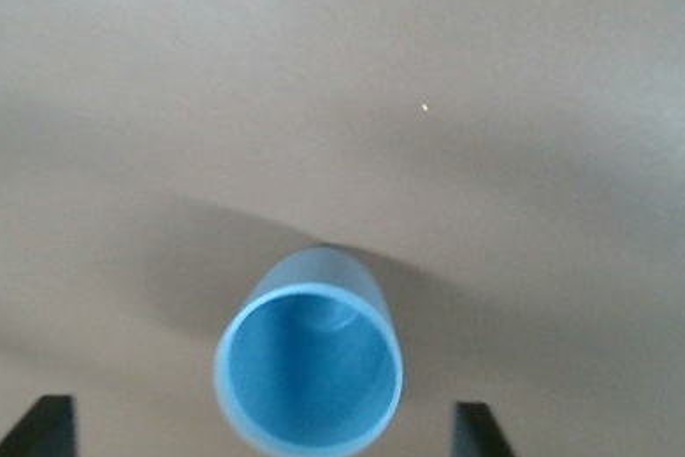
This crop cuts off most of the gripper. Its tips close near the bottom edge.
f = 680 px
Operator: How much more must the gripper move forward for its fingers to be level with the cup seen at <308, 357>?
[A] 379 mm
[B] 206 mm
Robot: B
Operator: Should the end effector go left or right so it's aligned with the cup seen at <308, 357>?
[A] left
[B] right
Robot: B
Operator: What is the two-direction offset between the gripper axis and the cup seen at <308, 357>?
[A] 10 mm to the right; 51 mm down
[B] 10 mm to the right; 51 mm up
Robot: A
